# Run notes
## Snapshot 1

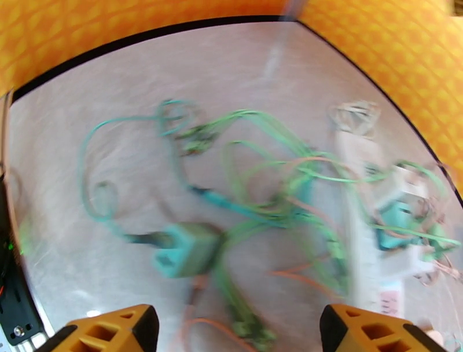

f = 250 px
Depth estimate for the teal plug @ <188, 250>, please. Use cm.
16.7 centimetres
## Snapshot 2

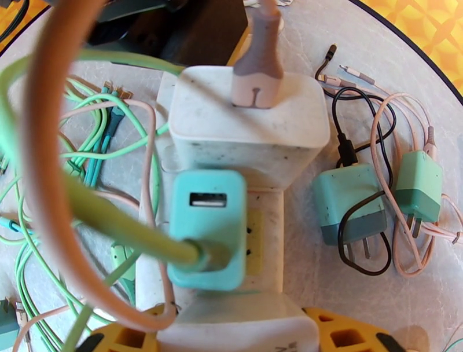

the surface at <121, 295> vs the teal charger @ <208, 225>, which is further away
The surface at <121, 295>
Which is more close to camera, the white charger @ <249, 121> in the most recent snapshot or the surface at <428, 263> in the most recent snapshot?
The white charger @ <249, 121> in the most recent snapshot
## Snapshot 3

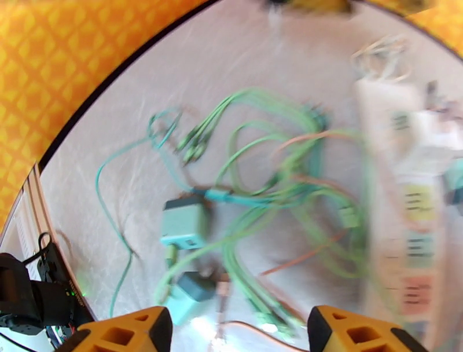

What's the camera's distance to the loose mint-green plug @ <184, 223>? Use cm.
21.1 centimetres
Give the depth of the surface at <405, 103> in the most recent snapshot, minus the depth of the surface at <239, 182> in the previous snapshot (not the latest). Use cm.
12.0 centimetres
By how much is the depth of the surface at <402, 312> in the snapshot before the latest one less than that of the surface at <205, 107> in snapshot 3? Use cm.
14.6 centimetres
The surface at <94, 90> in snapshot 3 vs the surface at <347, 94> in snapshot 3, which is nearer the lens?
The surface at <347, 94> in snapshot 3
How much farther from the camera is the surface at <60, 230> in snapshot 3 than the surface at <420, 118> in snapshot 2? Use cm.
9.7 centimetres
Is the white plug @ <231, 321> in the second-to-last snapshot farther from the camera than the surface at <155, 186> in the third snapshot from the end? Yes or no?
No
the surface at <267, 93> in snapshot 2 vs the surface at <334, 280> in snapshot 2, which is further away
The surface at <334, 280> in snapshot 2
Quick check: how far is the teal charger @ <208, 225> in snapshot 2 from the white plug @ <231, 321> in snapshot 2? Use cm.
3.1 centimetres
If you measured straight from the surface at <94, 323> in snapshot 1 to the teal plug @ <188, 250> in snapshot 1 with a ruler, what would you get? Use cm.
10.5 centimetres
